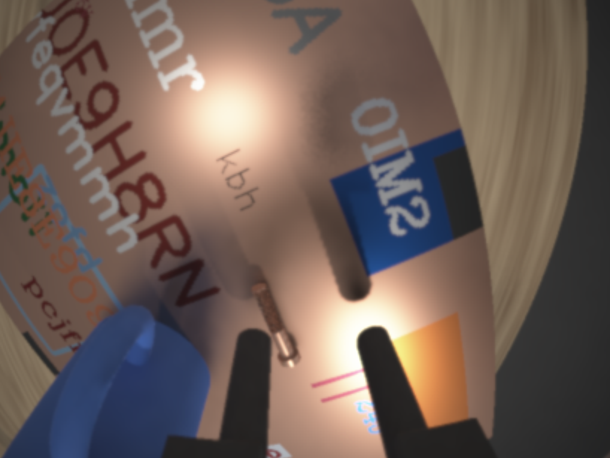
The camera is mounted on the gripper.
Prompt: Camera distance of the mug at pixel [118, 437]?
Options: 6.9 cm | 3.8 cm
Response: 6.9 cm

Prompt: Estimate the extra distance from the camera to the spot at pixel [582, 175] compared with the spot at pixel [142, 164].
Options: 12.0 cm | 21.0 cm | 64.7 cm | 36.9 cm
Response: 64.7 cm

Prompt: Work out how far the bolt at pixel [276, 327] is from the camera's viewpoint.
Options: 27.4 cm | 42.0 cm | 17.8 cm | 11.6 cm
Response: 11.6 cm

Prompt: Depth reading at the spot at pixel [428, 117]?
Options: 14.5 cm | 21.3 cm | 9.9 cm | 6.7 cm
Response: 9.9 cm

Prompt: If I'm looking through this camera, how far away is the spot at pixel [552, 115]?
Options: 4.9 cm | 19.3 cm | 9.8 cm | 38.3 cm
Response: 9.8 cm

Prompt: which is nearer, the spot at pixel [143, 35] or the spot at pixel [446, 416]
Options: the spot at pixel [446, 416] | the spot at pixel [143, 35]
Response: the spot at pixel [143, 35]

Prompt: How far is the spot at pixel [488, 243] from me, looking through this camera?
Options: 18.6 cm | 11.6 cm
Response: 11.6 cm

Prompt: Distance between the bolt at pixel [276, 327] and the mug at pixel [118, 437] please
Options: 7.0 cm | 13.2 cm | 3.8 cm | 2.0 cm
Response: 7.0 cm

